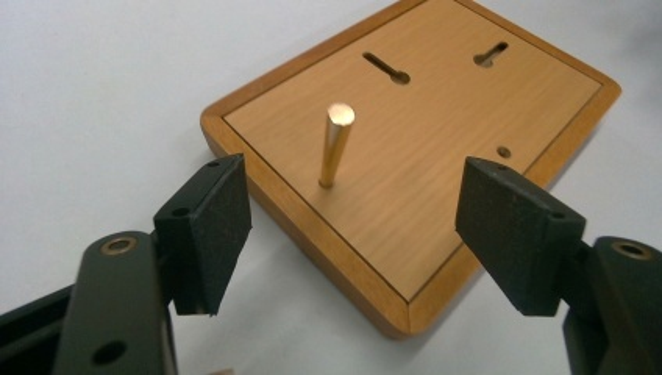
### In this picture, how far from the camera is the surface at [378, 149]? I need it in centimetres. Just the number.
14.3

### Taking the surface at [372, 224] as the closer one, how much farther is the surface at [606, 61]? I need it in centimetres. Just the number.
8.6

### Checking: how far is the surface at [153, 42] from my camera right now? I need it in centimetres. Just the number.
19.3

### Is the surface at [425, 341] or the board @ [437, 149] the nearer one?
surface at [425, 341]

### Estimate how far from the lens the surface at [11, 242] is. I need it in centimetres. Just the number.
12.9

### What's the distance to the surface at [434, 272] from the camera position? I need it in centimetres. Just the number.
11.9

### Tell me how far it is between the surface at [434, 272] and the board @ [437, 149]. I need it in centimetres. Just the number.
5.4

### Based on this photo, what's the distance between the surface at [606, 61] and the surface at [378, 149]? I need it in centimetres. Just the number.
18.0

